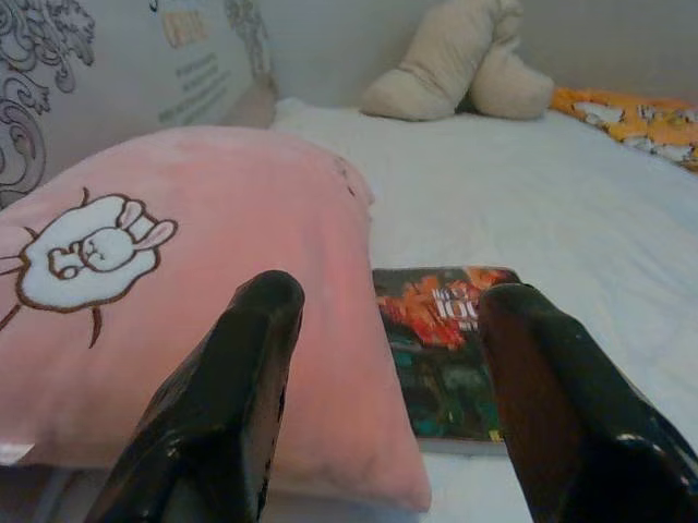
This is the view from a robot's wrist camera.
What distance is the book at 452,350 from the camera at, in cm? Tell me briefly.
It's about 34.7 cm away.
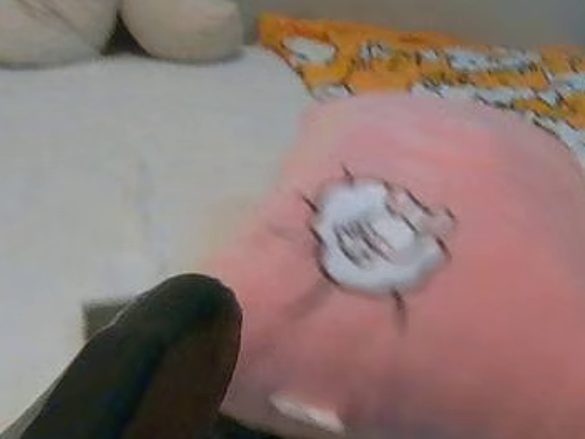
What distance is the pillow at 416,260 from the camera at, in cm? Tell me briefly.
It's about 31.0 cm away.
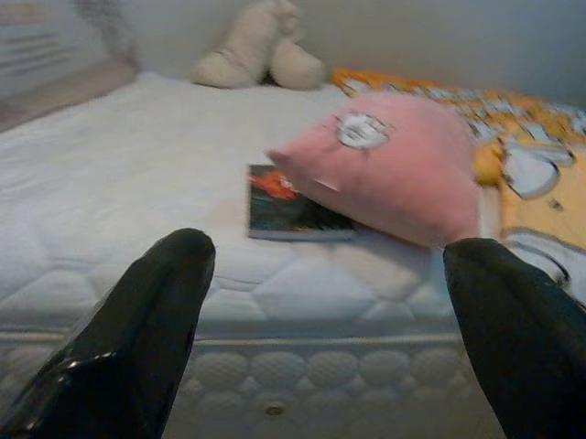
What distance is the book at 288,206 from the camera at, in cm? Tell me briefly.
It's about 52.6 cm away.
